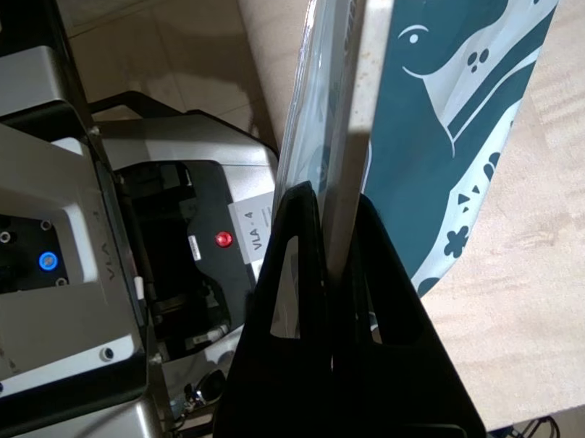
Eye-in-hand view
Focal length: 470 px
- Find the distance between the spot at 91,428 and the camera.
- 0.372 metres
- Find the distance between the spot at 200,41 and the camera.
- 1.025 metres
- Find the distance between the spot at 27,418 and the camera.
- 0.379 metres
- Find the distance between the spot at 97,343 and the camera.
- 0.323 metres
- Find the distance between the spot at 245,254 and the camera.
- 0.748 metres
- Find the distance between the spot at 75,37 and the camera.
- 1.050 metres
